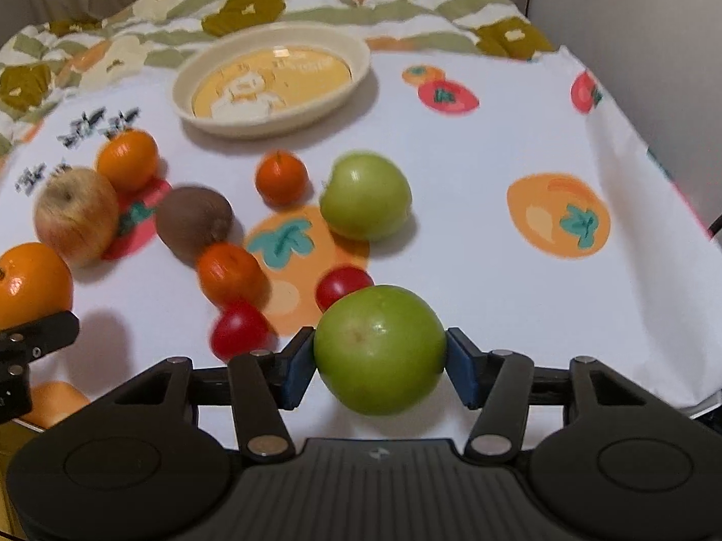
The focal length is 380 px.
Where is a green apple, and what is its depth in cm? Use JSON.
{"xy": [378, 346], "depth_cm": 11.5}
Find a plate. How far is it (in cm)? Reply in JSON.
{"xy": [268, 80], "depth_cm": 35.2}
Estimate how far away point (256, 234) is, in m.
0.252
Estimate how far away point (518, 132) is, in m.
0.319
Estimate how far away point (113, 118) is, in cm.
34.1
